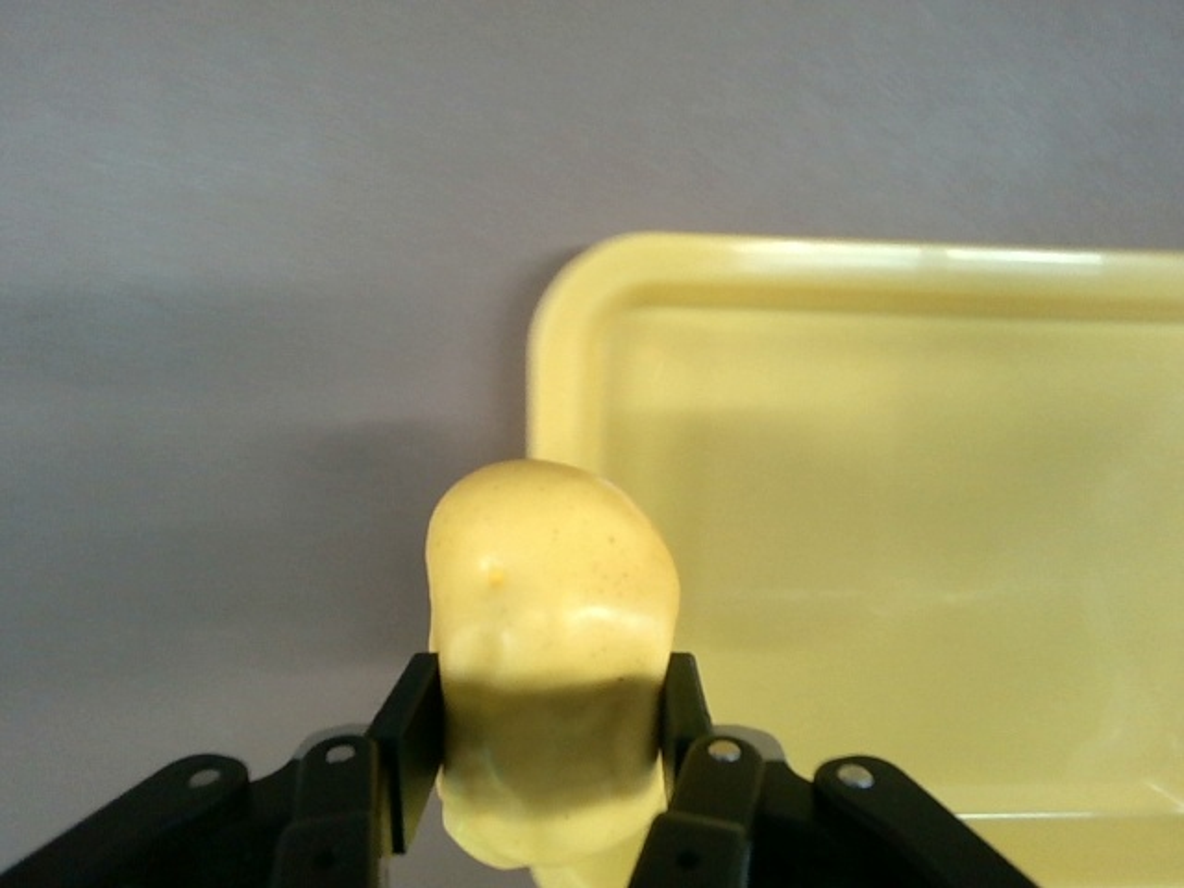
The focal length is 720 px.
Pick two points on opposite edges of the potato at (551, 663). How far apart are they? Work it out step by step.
Actual span: about 4.5 cm
Opposite edges: (440, 668), (669, 658)
Span in the image = sqrt((669 - 440)^2 + (668 - 658)^2) = 229 px
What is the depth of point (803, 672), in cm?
27.6
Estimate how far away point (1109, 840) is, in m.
0.290
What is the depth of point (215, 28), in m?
0.209
